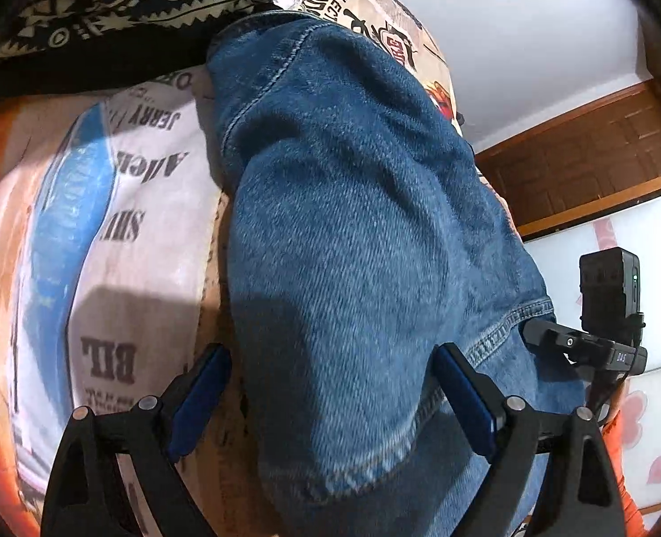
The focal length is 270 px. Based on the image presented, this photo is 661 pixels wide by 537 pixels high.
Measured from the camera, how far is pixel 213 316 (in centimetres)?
10.0

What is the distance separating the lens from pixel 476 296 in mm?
125

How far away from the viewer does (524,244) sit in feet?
3.498

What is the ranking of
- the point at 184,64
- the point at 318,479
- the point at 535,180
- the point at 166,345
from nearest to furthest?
the point at 318,479 < the point at 166,345 < the point at 184,64 < the point at 535,180

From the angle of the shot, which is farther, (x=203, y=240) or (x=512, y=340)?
(x=512, y=340)

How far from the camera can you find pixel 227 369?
3.75 inches

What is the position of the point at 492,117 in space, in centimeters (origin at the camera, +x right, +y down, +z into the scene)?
(119.6, -113.1, 154.9)

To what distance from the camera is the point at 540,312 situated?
149mm

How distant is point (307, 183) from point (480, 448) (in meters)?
0.100

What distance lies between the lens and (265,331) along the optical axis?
8.0cm

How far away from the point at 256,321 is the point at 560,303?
1.304 metres

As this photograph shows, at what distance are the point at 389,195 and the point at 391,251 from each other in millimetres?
19

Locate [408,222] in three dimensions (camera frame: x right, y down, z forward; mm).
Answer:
(26, -15, 88)

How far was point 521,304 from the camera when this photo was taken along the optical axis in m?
0.143

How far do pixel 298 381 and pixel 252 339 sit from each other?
0.020m

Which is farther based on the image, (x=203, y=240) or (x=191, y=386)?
(x=203, y=240)

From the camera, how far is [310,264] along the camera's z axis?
3.12 inches

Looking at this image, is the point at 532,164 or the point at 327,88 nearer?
the point at 327,88

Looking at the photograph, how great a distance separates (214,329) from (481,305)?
0.416 feet

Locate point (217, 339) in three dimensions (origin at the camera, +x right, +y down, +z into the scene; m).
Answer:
(-0.045, 0.028, 0.100)

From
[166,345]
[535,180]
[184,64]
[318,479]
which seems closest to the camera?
[318,479]

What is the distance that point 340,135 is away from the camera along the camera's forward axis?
3.27 inches

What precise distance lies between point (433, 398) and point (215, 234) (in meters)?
0.112
